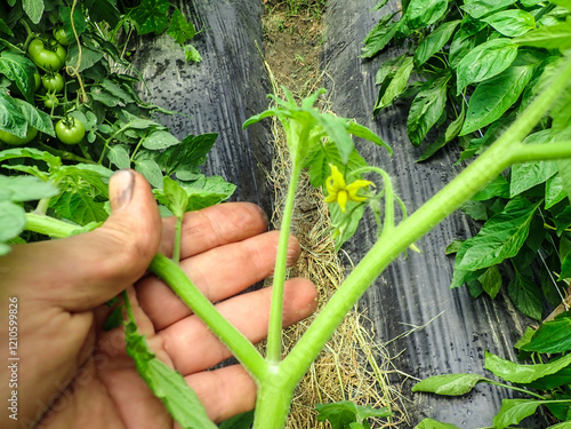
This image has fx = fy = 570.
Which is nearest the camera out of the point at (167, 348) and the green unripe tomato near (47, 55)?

The point at (167, 348)

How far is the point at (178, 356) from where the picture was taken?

59.9 cm

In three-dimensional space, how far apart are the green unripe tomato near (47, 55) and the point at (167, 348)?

40.4 cm

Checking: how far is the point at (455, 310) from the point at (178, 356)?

39.0 cm

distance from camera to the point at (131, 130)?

80.1 cm

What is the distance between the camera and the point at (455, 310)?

78.4 cm

